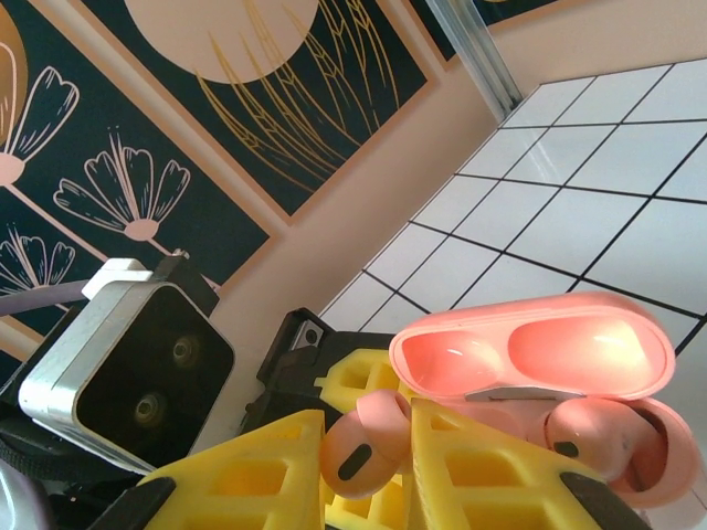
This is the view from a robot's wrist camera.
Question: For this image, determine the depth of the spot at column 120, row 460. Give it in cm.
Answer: ~11.5 cm

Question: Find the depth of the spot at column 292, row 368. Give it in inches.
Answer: ~6.1 in

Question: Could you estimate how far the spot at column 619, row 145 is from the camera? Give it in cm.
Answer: ~46.1 cm

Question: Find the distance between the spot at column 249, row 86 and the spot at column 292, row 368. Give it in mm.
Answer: ~540 mm

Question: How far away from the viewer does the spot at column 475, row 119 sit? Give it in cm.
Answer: ~73.8 cm

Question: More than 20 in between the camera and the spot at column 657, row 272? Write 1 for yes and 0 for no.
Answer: 0

